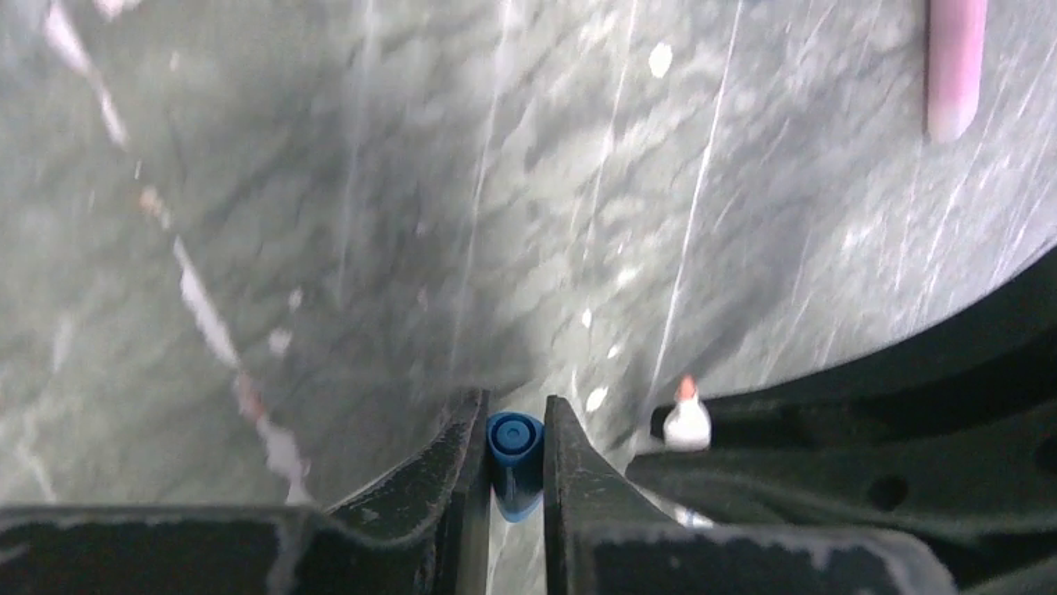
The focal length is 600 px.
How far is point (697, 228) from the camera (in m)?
0.184
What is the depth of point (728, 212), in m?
0.191
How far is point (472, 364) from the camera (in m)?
0.147
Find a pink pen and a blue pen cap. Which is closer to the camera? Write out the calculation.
Pink pen: pixel (949, 103), depth ≈ 24.5 cm
Blue pen cap: pixel (514, 431), depth ≈ 12.3 cm
Comparison: 12.3 < 24.5
Answer: blue pen cap
